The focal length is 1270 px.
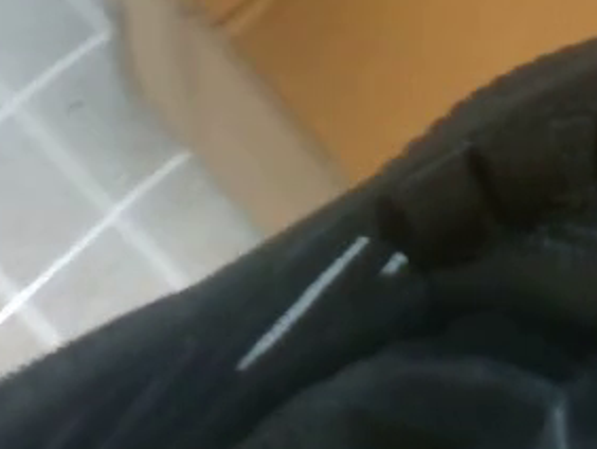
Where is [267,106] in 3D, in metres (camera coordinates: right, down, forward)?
(-0.007, -0.026, 0.277)

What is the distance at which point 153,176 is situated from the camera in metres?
0.399

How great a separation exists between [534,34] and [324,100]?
2.84 inches

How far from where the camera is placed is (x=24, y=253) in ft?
1.282

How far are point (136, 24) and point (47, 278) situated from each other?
0.327ft

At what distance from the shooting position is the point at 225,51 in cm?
27.8

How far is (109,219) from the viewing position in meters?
0.395

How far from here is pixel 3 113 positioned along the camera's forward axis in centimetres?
40.2

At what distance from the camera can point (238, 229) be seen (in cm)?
39.4

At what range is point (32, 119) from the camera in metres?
0.402

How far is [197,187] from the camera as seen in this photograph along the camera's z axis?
1.305 ft

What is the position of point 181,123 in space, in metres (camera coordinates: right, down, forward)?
(-0.034, -0.029, 0.371)

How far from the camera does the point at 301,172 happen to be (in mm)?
292

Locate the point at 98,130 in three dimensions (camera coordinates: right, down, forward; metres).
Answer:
(-0.063, -0.030, 0.402)
